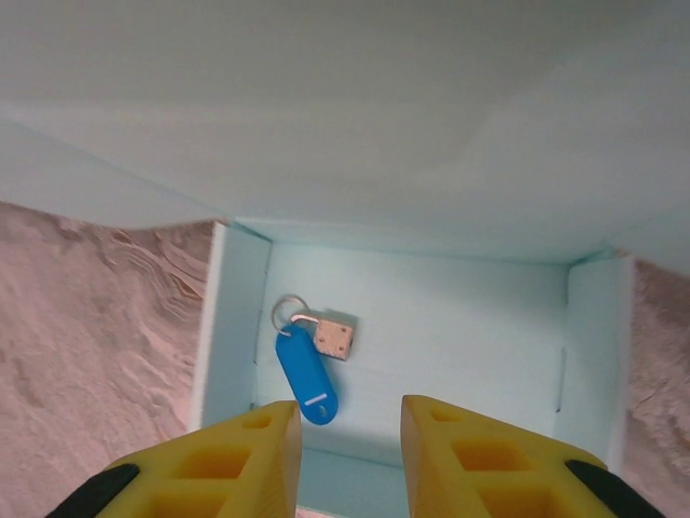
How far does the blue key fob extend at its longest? Around 4.8 cm, longest side.
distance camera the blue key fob Close to 19.5 cm.
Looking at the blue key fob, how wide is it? Somewhere near 1.9 cm.
